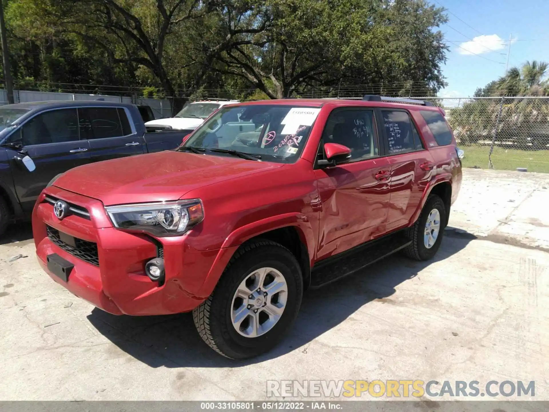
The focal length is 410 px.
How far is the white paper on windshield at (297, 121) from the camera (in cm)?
366.0
